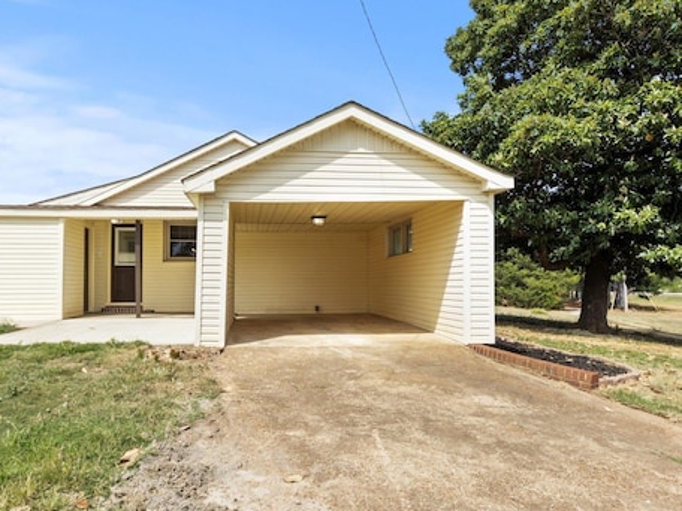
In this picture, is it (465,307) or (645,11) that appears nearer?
(465,307)

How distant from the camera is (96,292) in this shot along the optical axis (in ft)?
38.8

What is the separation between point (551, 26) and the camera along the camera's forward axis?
36.4 ft

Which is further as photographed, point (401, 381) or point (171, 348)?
point (171, 348)

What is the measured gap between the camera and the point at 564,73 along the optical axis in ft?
33.4

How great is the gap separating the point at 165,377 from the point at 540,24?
37.7 ft

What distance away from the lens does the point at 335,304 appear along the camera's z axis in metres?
13.6

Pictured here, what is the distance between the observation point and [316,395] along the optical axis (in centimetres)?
503

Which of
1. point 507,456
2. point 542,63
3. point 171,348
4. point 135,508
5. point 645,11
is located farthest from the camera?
point 542,63

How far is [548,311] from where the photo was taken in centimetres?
2253

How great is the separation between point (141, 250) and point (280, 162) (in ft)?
18.9

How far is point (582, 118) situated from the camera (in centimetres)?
961

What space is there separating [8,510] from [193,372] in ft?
11.1

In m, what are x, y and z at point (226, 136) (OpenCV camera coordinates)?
(-3.42, -3.53, 13.23)

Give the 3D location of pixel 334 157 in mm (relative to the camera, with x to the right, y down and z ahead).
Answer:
(-138, -1630, 7597)

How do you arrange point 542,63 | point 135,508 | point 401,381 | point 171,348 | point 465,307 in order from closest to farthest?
point 135,508
point 401,381
point 171,348
point 465,307
point 542,63

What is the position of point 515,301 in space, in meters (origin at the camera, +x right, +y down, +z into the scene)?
(8.16, 2.12, 23.23)

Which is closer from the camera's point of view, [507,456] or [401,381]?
[507,456]

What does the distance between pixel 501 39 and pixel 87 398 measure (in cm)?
1242

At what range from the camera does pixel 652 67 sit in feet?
33.2

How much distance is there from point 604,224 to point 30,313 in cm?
1240

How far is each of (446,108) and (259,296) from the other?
7.38m

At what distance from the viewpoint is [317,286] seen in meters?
13.5
